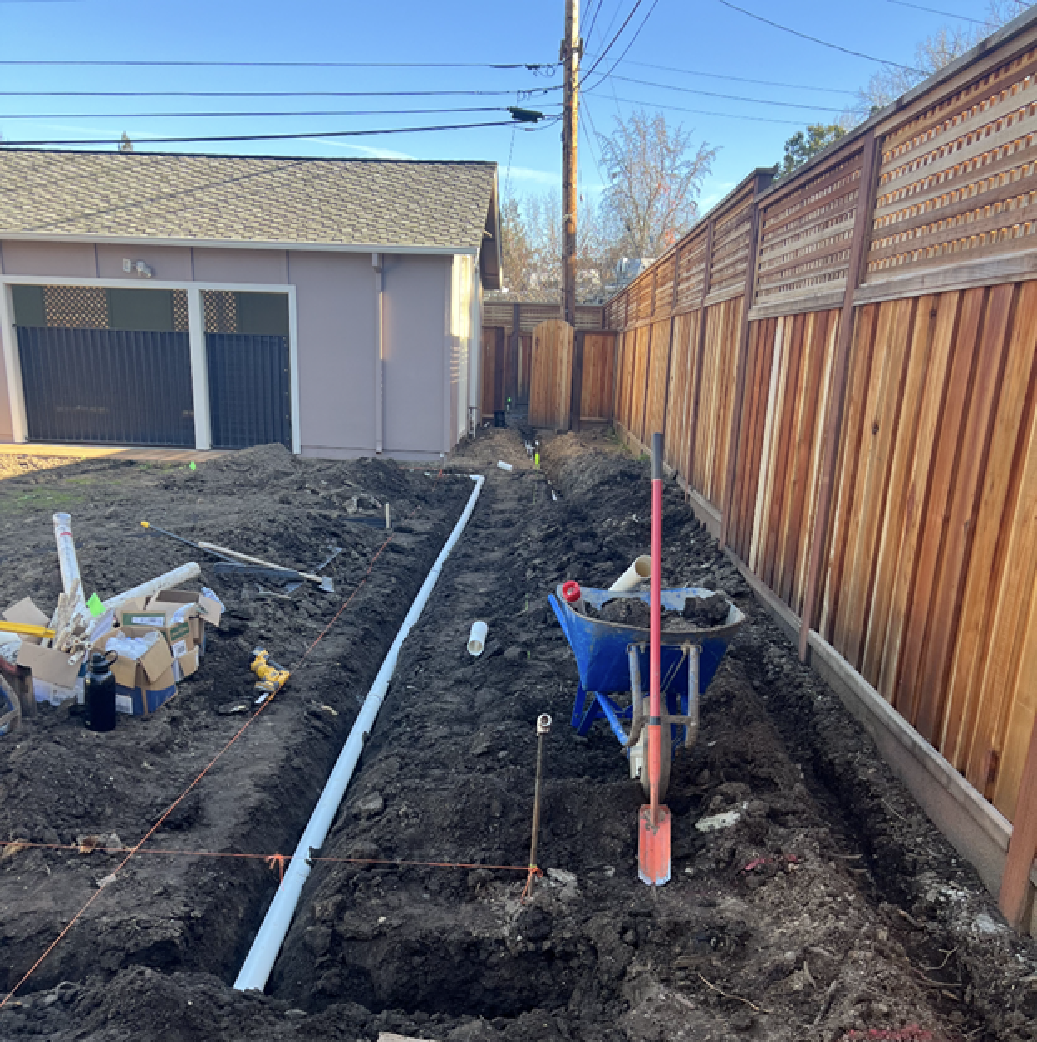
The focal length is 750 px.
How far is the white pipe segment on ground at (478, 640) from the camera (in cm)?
555.9
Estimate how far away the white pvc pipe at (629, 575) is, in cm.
422.9
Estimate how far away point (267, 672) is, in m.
5.04
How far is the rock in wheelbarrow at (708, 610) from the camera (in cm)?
388.7
